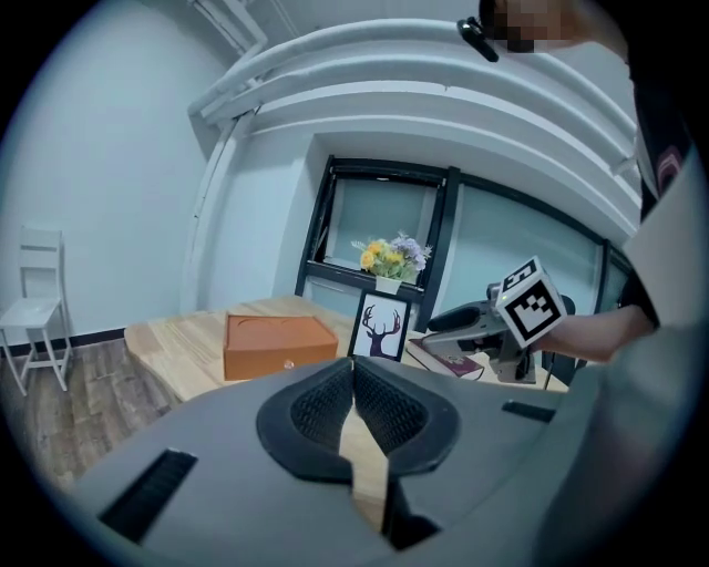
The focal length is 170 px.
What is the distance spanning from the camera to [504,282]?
0.561 feet

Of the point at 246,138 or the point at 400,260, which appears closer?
the point at 400,260

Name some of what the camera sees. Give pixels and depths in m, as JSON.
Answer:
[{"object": "orange box", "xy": [277, 343], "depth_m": 0.310}]

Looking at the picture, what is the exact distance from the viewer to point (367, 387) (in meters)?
0.092

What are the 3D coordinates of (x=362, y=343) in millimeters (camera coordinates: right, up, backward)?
(28, -179, -448)

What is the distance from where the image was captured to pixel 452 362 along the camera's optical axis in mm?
424

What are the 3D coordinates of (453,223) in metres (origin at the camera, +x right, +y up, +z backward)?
(0.643, 0.363, -0.942)

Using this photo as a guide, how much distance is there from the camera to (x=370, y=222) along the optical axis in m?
1.244

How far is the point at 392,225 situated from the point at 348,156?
0.649 m

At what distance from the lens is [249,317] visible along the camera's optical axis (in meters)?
0.379

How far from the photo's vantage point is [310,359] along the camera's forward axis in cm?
34.9

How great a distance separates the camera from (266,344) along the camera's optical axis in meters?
0.293

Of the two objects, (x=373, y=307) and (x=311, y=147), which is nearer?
(x=373, y=307)

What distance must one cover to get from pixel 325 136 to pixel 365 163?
1.141ft

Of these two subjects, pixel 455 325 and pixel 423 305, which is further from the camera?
pixel 423 305

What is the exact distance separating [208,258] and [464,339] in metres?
1.612

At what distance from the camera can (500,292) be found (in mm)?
160

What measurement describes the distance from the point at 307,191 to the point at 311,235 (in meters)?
0.323
